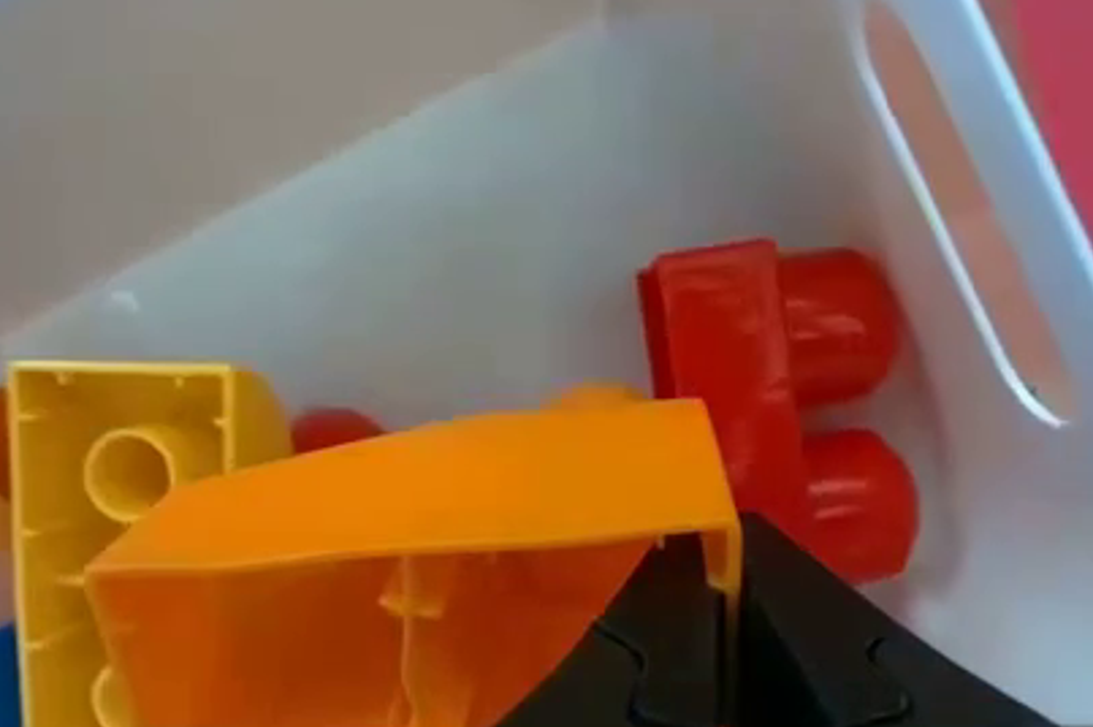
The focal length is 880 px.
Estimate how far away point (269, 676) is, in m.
0.102
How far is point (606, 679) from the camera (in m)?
0.066
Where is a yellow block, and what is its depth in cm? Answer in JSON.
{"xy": [128, 429], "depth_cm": 11.9}
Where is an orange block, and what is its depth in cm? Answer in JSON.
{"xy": [351, 590], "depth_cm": 9.9}
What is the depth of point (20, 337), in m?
0.180
